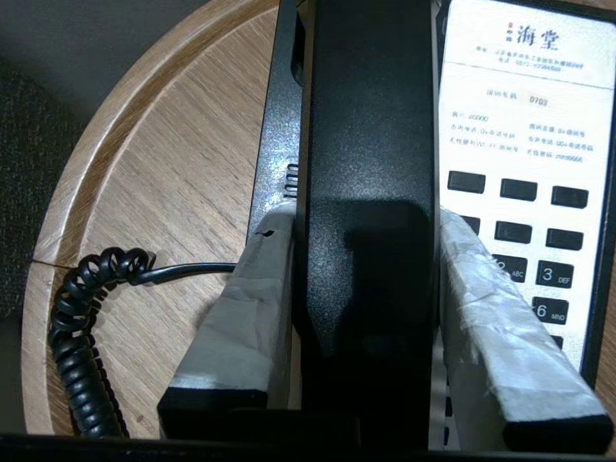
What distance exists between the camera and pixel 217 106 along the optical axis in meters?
0.219

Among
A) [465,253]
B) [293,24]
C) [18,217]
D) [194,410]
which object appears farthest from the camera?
[18,217]

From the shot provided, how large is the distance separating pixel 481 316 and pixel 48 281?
0.191 metres

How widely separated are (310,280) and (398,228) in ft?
0.090

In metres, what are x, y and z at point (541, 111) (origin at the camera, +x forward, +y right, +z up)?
(0.166, 0.096, 0.049)

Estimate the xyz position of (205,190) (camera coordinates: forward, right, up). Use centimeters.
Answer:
(21.1, -5.1, 2.1)

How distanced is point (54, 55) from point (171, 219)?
357mm

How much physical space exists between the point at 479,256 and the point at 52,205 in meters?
0.191

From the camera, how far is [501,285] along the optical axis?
0.310ft

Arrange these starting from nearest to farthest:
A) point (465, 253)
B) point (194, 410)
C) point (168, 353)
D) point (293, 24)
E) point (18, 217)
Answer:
point (194, 410) → point (465, 253) → point (293, 24) → point (168, 353) → point (18, 217)

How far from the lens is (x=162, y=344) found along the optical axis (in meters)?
0.201

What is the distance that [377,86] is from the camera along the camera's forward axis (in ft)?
0.378

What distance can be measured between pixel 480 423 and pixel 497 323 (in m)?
0.020

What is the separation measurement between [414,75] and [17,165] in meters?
0.427

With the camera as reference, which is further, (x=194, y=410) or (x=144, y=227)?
(x=144, y=227)

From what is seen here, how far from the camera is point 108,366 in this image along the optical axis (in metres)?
0.198

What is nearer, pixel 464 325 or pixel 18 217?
pixel 464 325

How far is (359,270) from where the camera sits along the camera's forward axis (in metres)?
0.110

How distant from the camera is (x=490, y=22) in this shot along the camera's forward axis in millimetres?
167

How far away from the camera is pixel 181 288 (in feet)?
0.671

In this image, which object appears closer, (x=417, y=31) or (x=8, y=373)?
(x=417, y=31)

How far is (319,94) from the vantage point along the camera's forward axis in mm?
115

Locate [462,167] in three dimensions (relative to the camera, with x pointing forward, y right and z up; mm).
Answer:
(165, 62, 26)
